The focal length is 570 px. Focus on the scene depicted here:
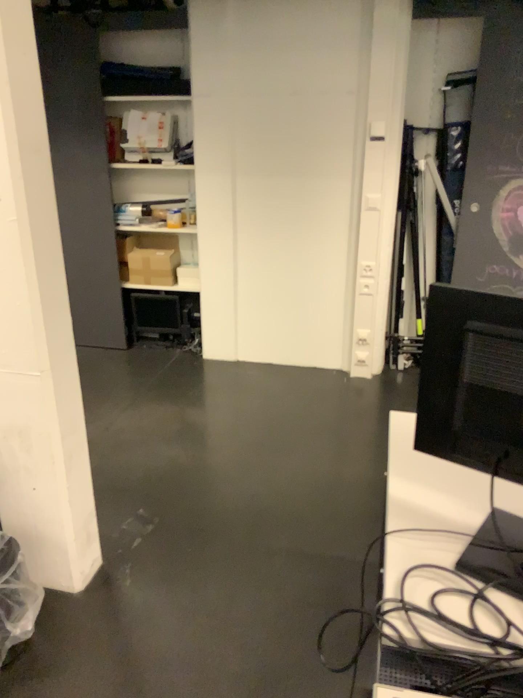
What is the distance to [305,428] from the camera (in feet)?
10.0

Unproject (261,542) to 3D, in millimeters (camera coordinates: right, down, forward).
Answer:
(4, 776, 2217)

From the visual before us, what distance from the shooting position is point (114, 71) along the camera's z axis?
11.6 ft

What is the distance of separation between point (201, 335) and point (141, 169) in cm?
118

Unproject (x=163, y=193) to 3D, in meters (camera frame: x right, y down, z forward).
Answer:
(-0.67, -1.02, 3.96)

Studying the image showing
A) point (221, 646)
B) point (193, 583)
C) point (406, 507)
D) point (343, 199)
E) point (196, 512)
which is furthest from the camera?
point (343, 199)

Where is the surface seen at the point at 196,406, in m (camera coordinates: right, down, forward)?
(-0.37, 0.37, 3.30)

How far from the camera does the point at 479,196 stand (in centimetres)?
324

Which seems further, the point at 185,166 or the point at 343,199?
the point at 185,166

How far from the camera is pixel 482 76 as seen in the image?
121 inches

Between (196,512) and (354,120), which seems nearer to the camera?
(196,512)

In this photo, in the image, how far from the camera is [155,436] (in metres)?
2.98

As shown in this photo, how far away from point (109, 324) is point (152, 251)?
0.61 meters

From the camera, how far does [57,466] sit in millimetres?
1800

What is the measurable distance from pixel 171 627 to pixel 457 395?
1.28 m

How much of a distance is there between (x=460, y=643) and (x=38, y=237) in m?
1.38

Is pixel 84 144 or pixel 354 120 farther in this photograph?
pixel 84 144

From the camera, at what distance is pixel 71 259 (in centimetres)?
393

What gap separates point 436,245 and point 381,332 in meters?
0.65

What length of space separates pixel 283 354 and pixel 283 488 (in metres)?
1.41

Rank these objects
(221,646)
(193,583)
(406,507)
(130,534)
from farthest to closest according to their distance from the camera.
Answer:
(130,534), (193,583), (221,646), (406,507)

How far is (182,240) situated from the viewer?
4.03 m

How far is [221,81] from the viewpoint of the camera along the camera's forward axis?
333 centimetres
